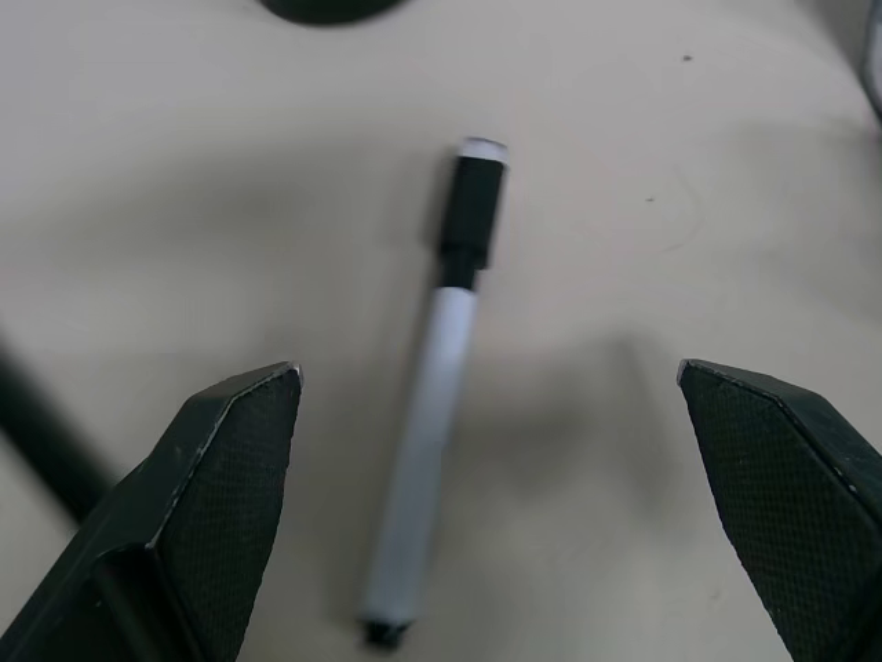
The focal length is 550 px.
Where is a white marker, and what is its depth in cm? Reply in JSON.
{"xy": [438, 362], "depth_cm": 11.4}
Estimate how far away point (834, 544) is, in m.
0.062
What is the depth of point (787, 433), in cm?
7.1
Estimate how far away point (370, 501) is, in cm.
10.7
